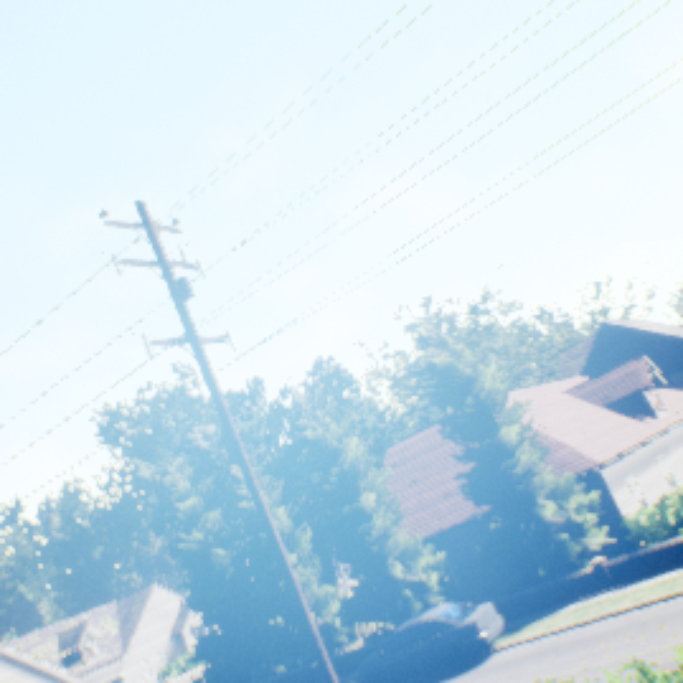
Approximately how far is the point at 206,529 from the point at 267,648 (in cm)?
616

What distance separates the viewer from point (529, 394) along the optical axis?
135ft

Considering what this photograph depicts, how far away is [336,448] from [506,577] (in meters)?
8.12

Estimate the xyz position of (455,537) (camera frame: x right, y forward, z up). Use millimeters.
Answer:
(4407, 33204, -7826)

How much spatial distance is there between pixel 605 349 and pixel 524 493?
34.9 metres

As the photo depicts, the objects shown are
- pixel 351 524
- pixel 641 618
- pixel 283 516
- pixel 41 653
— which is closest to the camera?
pixel 641 618

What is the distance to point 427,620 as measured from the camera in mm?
24678

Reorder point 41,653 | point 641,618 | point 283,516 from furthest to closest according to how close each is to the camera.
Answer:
1. point 41,653
2. point 283,516
3. point 641,618

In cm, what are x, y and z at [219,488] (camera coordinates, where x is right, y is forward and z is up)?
(-619, 4014, -732)

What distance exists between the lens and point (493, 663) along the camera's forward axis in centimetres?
2291

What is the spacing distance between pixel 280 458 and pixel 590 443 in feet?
50.4

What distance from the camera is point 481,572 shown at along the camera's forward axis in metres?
32.7

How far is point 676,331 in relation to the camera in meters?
62.2

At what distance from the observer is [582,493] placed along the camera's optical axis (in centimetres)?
2842

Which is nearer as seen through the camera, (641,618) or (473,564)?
(641,618)

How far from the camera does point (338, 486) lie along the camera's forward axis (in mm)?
32141

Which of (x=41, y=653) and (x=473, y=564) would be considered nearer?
(x=473, y=564)

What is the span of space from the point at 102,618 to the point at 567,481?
175ft

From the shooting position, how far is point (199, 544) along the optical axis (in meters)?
36.0

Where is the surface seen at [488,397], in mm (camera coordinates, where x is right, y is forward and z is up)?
(5010, 28951, -1965)

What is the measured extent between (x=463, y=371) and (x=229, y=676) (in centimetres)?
1709

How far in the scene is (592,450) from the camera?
103ft
